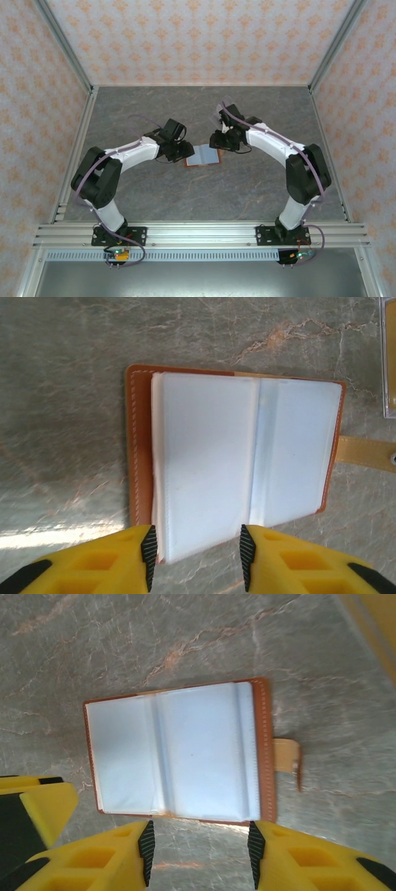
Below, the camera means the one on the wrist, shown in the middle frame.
Q1. Which way and how far, horizontally and vertically, to line the fingers up with the card holder at [235, 458]? I need it in centimeters.
A1. 2.1cm right, 0.5cm up.

Q2. Would the card holder at [235, 458] remain out ahead of the end effector after it moves 13cm forward?
A2. Nope.

